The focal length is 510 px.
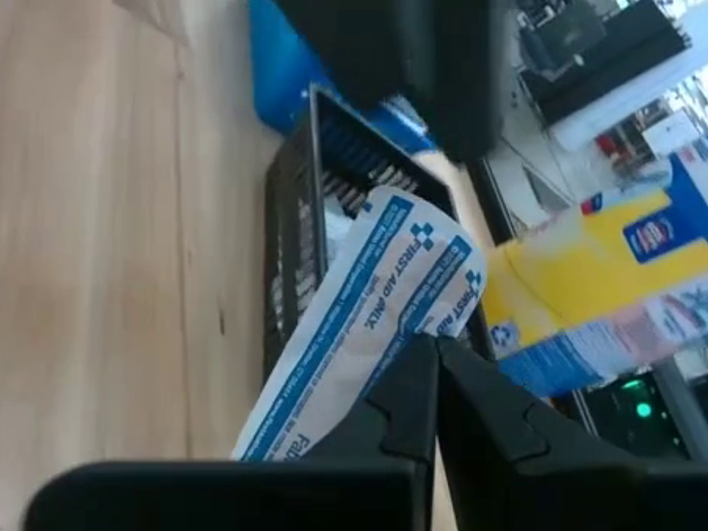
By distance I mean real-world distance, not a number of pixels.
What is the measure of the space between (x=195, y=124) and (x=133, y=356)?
123mm

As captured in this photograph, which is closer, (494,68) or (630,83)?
(494,68)

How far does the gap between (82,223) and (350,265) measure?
109 mm

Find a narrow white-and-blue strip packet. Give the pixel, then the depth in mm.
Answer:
(361, 323), 122 mm

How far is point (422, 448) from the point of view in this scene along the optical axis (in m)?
0.06

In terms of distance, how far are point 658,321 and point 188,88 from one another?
0.27m

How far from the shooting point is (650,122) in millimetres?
4746

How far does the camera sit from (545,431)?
0.208ft

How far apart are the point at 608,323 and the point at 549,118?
224.62 inches

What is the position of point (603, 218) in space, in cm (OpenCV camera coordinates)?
(13.9, -2.6, 27.2)

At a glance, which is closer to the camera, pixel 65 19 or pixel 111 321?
pixel 111 321

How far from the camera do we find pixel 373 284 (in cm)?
12.1

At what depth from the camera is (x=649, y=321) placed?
0.834ft

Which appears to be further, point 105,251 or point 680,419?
point 680,419

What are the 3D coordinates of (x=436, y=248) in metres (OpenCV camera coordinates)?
(0.020, -0.004, 0.119)

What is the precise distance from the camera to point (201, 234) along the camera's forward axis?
0.22m

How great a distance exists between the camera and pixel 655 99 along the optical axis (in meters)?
4.67

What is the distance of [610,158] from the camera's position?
5061 millimetres
